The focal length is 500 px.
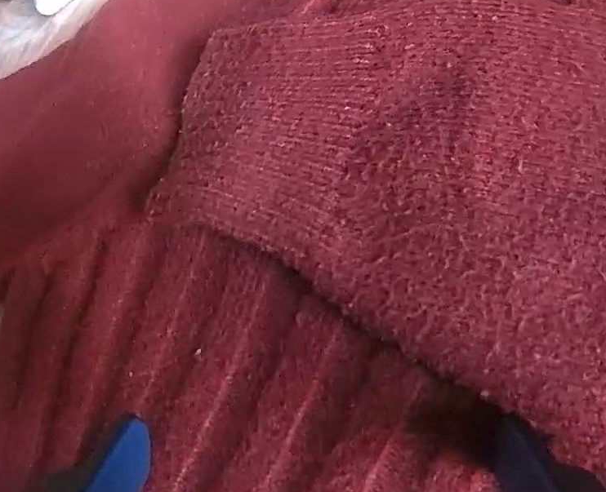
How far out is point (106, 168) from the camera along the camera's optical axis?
0.565 feet

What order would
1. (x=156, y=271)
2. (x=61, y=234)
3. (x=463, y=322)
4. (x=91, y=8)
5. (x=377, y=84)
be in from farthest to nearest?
(x=91, y=8) > (x=61, y=234) > (x=156, y=271) > (x=377, y=84) > (x=463, y=322)

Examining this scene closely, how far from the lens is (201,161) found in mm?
153

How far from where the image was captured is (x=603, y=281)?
0.089 meters

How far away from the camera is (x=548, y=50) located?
0.110 m

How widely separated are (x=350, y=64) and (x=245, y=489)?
4.60 inches

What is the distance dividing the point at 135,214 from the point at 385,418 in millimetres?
105

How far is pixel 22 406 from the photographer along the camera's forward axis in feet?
0.514

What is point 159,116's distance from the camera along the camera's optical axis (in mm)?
169

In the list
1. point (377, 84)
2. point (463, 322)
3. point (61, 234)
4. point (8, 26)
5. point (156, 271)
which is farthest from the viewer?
point (8, 26)

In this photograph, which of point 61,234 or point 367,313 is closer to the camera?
point 367,313

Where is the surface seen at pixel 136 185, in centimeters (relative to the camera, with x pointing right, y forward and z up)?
(-5.8, 16.9, 2.2)

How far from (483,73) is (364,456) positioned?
0.098 metres

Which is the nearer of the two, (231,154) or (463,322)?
(463,322)

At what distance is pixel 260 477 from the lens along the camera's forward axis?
0.118 meters

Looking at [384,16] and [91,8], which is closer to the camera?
[384,16]

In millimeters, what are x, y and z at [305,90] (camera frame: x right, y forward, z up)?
(1, 138, 44)

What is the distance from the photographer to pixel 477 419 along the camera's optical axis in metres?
0.104

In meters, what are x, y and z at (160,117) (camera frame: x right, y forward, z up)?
(-0.050, 0.169, 0.046)

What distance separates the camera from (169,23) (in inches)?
7.29

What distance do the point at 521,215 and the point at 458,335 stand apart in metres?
0.029

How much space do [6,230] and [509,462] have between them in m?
0.204
